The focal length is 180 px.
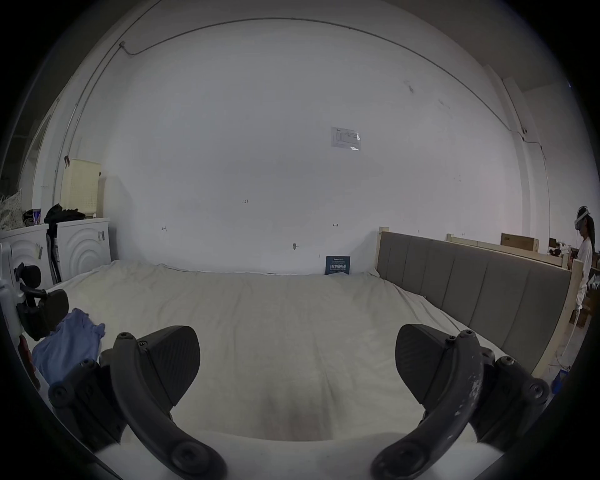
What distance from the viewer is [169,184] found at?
104.5 cm

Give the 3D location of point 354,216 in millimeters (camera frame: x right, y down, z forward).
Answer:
(387, -169, 1214)

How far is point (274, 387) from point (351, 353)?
9.03 inches

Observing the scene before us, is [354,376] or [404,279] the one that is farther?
[404,279]

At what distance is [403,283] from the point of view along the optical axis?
2.717 feet

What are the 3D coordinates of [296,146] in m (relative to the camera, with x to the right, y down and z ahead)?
(-0.024, -0.645, 1.113)

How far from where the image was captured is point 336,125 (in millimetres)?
1117

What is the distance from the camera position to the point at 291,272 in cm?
121.3

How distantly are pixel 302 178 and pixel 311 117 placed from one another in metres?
0.492

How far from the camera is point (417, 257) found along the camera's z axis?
748 mm

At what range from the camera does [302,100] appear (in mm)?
1063

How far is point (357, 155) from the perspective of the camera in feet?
3.809

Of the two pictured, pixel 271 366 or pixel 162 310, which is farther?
pixel 162 310

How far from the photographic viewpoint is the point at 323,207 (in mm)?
1184

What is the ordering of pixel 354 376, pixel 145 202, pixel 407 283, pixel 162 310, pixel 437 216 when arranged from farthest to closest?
pixel 437 216 → pixel 145 202 → pixel 407 283 → pixel 162 310 → pixel 354 376

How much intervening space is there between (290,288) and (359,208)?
0.742 meters

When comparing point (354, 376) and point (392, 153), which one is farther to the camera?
point (392, 153)

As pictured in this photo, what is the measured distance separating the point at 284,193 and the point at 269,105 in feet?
2.290

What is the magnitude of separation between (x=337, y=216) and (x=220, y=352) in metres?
1.051

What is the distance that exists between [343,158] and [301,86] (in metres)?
0.692

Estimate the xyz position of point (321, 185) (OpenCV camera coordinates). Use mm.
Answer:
(141, -372, 1164)

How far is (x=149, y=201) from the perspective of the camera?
1038 mm

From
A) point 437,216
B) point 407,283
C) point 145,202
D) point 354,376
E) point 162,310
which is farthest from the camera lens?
point 437,216
